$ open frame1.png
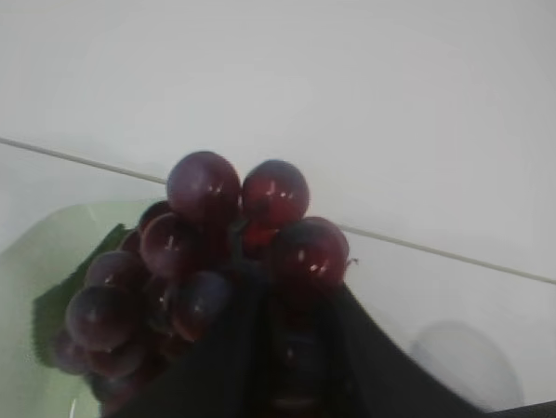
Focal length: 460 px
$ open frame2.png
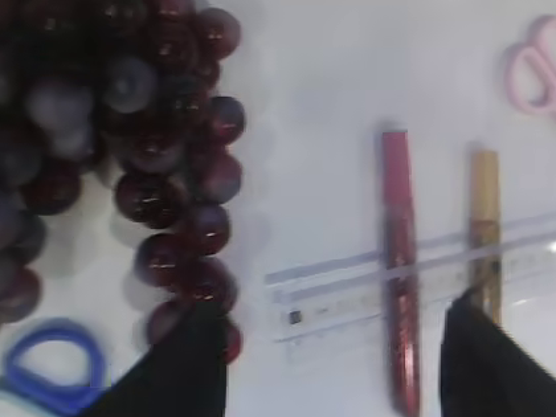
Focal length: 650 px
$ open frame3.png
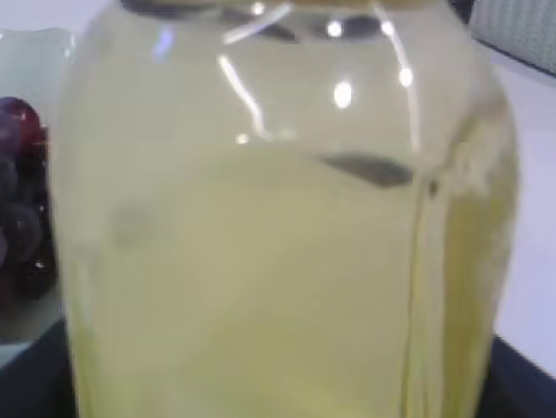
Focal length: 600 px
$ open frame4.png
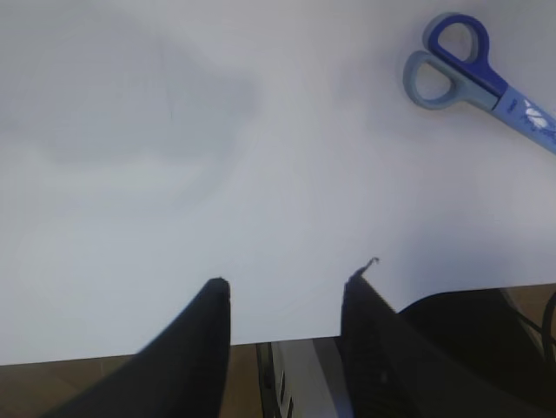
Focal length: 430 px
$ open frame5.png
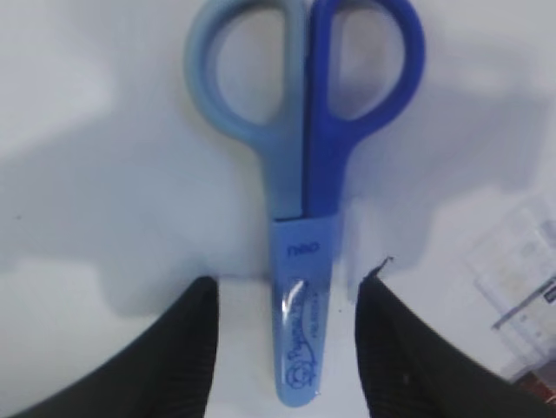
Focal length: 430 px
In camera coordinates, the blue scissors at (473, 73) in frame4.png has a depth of 244 mm.
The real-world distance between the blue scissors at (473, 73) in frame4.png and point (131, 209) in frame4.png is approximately 212 mm.
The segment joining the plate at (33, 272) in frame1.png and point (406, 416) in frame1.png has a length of 217 mm.
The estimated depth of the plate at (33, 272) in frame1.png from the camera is 232 mm.
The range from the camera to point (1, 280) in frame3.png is 179 mm.
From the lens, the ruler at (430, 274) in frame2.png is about 295 mm away.
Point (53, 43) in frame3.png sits 266 mm from the camera.
